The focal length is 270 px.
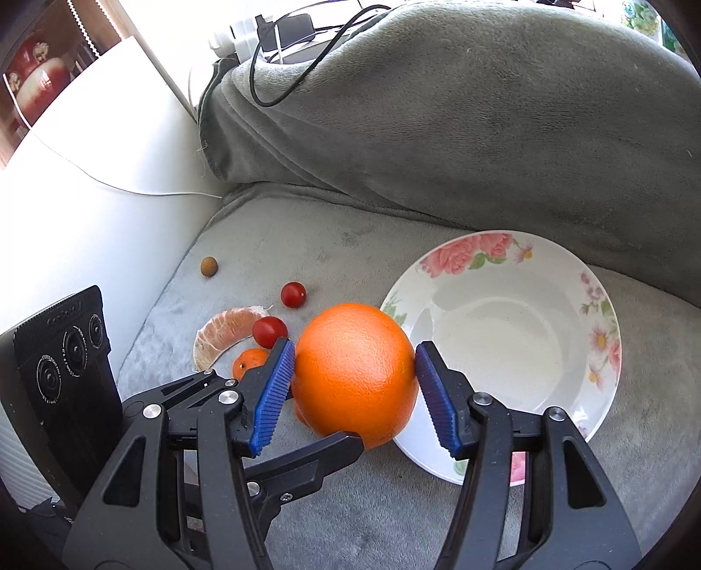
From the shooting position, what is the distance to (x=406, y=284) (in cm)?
19.7

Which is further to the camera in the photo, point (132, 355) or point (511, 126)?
point (132, 355)

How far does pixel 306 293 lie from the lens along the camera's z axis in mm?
264

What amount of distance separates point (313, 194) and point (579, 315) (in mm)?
325

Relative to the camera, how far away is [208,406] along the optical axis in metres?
0.069

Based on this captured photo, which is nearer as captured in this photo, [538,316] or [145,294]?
[538,316]

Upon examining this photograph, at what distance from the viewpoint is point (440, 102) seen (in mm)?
134

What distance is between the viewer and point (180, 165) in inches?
14.16

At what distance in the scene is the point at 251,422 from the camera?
6.8cm

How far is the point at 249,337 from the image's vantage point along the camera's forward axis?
0.263 meters

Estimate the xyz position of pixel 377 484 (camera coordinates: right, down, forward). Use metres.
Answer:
(0.018, 0.145, 0.147)

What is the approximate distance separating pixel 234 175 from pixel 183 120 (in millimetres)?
149

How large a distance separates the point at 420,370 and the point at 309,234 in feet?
0.766

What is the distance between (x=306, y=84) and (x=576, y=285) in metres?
0.242

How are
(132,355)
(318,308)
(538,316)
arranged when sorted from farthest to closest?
1. (132,355)
2. (318,308)
3. (538,316)

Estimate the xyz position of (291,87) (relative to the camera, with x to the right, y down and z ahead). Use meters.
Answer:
(-0.045, -0.139, 0.160)

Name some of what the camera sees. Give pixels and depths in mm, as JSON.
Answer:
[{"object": "large orange", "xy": [355, 377], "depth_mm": 106}, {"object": "white floral bowl", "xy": [517, 342], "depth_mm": 163}, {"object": "grey blanket-covered bolster", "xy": [482, 131], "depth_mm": 137}, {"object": "grey plush cushion", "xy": [350, 504], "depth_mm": 142}]

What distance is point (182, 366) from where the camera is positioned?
26.8cm
